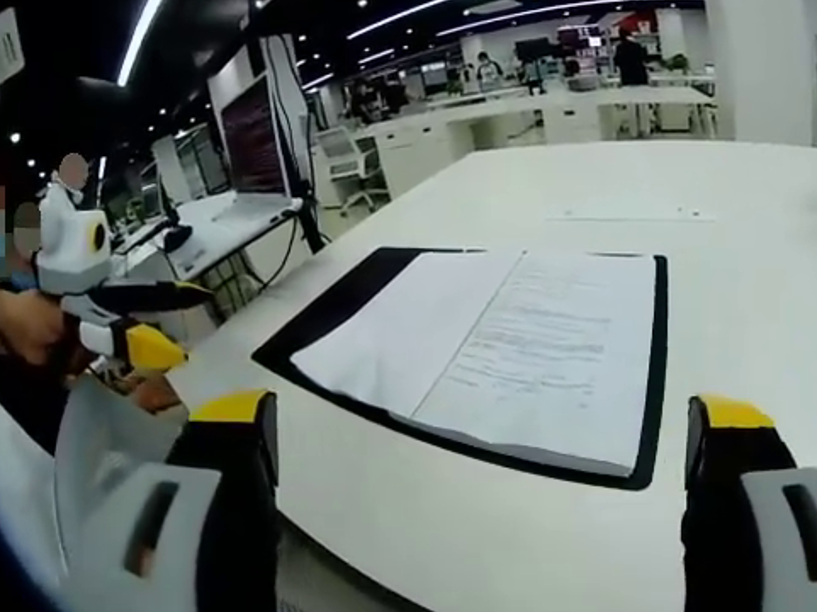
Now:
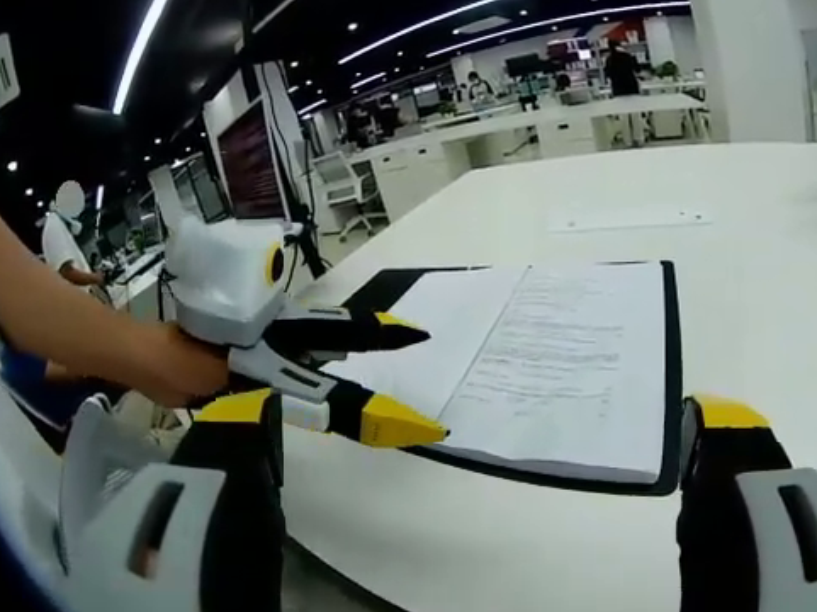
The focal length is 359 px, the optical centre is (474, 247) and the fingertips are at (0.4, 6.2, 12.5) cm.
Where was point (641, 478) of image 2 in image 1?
[616, 471]
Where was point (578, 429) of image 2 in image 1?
[559, 417]
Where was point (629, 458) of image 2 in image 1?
[606, 450]
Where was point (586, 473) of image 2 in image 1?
[564, 462]
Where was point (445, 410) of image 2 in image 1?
[432, 391]
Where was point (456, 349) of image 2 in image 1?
[445, 331]
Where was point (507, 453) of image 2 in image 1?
[489, 436]
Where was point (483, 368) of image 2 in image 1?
[471, 351]
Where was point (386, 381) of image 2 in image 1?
[375, 359]
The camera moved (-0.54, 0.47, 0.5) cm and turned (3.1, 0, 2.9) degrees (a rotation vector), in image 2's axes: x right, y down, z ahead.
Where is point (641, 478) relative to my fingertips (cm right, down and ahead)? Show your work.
In image 1: (616, 471)
Lens distortion: too large to triangulate
Estimated depth ≈ 18.6 cm
Right of the camera ≈ 11.3 cm
Down from the camera ≈ 15.6 cm
From the fingertips = (right, down, depth) - fingertips = (11.3, 15.6, 18.6) - (0.4, 6.2, 12.5) = (10.9, 9.4, 6.1) cm
If I closed now, would that point be between the fingertips? no
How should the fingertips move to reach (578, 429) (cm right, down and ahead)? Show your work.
In image 1: (559, 417)
Lens distortion: too large to triangulate
Estimated depth ≈ 23.7 cm
Right of the camera ≈ 7.8 cm
Down from the camera ≈ 13.6 cm
From the fingertips = (right, down, depth) - fingertips = (7.8, 13.6, 23.7) - (0.4, 6.2, 12.5) = (7.4, 7.4, 11.2) cm
If I closed now, would that point be between the fingertips? no
